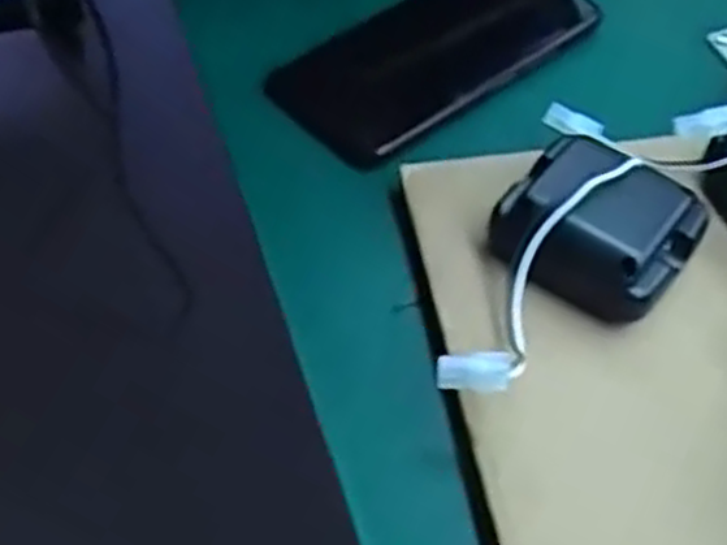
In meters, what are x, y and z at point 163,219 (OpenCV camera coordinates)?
(-0.237, -0.063, 1.213)

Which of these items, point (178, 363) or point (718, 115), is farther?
point (178, 363)

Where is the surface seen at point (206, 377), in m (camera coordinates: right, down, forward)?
(-0.193, 0.130, 1.259)

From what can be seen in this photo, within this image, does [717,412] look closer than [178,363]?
Yes

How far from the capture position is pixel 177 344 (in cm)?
123.8

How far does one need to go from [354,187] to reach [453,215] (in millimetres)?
49

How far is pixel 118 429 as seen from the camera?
4.008 feet

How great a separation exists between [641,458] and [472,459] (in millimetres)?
60

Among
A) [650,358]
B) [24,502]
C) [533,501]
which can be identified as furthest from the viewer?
[24,502]

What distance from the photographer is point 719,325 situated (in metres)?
0.382

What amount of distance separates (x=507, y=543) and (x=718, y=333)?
4.81 inches

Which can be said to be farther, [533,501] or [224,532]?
[224,532]

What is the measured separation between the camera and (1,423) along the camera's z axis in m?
1.172

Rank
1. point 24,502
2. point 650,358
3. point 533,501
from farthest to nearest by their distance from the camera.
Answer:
point 24,502 → point 650,358 → point 533,501

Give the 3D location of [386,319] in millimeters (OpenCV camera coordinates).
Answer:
(9, 18, 395)

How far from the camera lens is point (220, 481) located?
1275 mm

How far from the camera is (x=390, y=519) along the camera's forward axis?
0.344 metres

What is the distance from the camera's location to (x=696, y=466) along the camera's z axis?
0.346 metres

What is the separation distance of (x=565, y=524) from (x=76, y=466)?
96.4cm

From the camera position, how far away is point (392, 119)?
0.452 meters

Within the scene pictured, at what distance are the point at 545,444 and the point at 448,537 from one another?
4.7 cm

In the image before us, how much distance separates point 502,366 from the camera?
34.6cm

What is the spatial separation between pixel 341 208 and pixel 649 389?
0.491 feet
